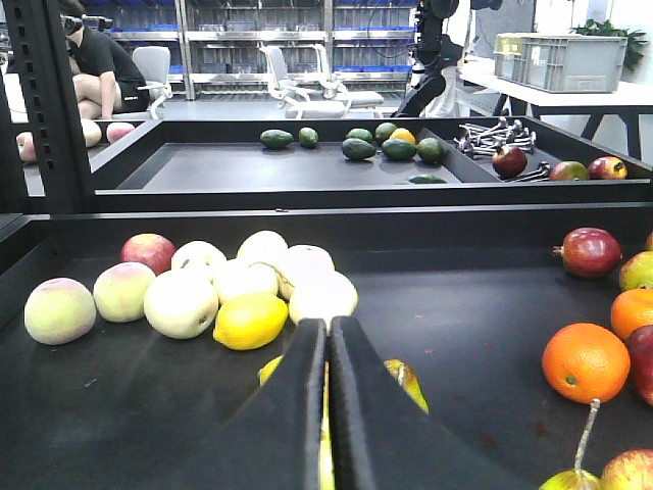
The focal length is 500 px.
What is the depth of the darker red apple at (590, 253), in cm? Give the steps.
True size ≈ 7.7 cm
Endpoints: (575, 229), (605, 275)
Size in the image = √((605 - 575)² + (275 - 229)²) = 55 px
Depth = focal length × true size / size in the image = 500 × 7.7 / 55 = 70.0 cm
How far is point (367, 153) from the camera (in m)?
1.37
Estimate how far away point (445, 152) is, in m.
1.33
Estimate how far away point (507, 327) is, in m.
0.64
